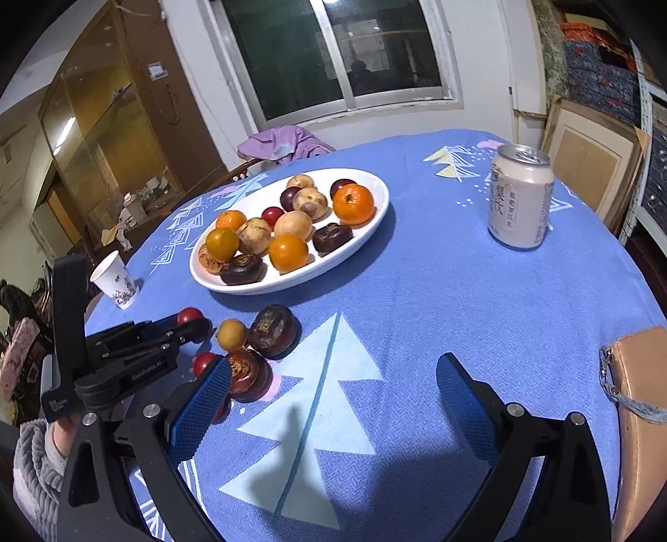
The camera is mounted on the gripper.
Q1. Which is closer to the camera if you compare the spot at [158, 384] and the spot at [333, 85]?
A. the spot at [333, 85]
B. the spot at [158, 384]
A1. B

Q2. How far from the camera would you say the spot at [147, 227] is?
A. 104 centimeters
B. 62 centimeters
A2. A

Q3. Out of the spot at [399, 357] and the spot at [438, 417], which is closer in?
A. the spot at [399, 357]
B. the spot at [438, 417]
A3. B

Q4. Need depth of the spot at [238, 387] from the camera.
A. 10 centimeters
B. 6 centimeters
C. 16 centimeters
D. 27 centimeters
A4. C

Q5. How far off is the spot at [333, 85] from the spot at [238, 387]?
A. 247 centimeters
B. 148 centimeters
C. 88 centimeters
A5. B

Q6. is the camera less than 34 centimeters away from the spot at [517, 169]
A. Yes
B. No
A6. A

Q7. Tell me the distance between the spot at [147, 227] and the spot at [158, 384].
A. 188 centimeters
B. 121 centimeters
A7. B

